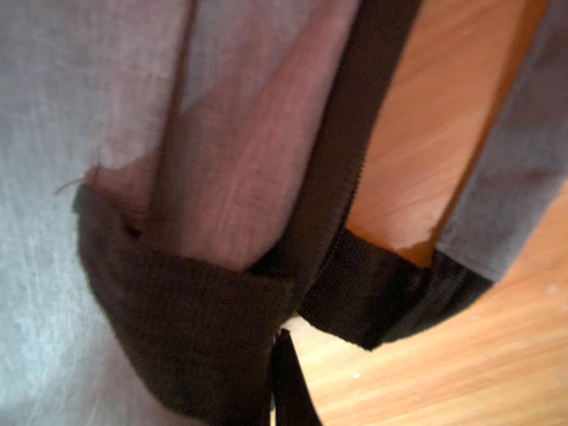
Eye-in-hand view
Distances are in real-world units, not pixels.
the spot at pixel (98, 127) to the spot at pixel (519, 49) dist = 123 millimeters.
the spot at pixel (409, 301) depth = 97 millimeters.
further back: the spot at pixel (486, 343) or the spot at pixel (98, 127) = The spot at pixel (486, 343).
